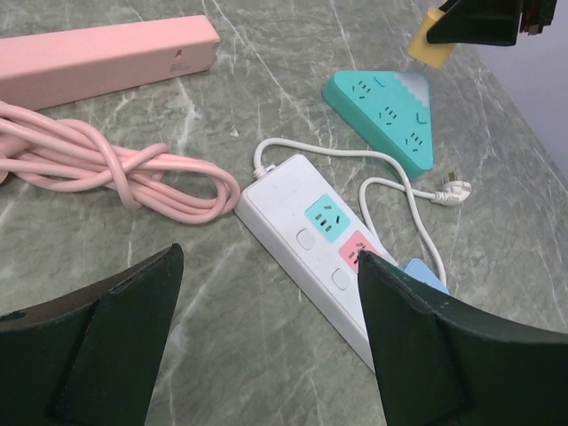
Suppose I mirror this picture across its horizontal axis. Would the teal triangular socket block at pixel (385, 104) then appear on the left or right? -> right
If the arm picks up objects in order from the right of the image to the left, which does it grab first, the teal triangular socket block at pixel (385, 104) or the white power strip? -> the teal triangular socket block
